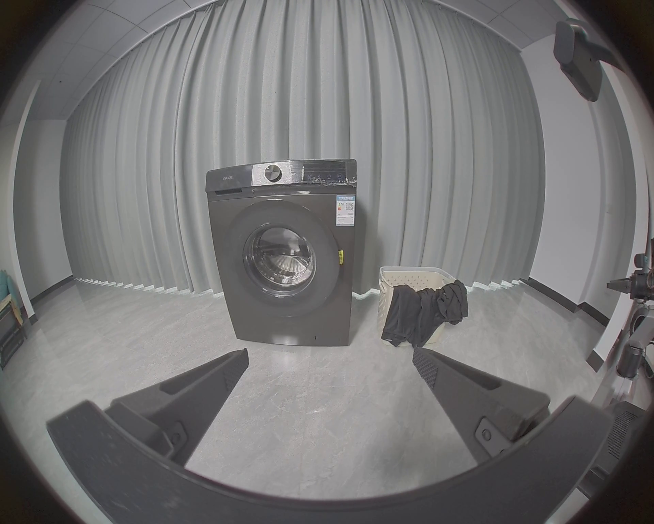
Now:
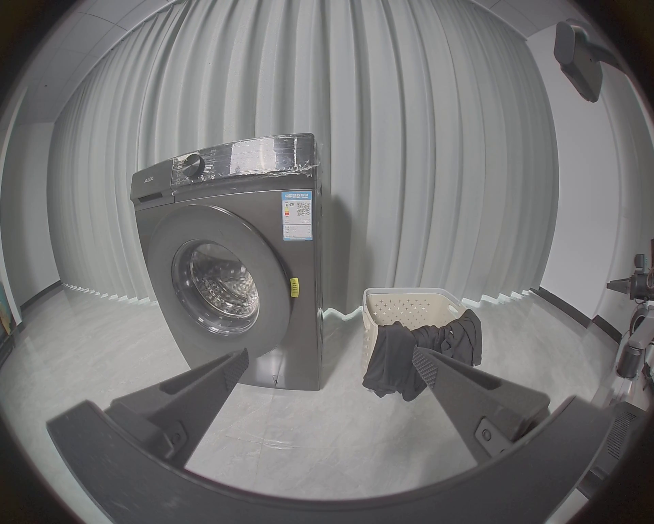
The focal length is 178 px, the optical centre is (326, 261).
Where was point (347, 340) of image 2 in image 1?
[364, 313]
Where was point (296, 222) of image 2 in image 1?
[344, 214]
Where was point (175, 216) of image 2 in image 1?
[257, 206]
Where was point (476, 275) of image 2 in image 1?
[469, 263]
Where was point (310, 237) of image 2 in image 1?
[352, 224]
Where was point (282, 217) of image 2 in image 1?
[336, 211]
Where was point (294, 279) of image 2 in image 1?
[341, 252]
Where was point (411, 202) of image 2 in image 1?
[413, 202]
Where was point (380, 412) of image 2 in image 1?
[395, 360]
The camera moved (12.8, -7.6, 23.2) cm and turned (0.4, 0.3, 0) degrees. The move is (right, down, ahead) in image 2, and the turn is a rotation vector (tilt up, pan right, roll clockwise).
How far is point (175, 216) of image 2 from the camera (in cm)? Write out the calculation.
In image 1: (257, 206)
Lens distortion: too large to triangulate
Depth ≈ 34.9 cm
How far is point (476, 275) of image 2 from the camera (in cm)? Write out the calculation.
In image 1: (469, 263)
Lens distortion: too large to triangulate
Depth ≈ 105.6 cm
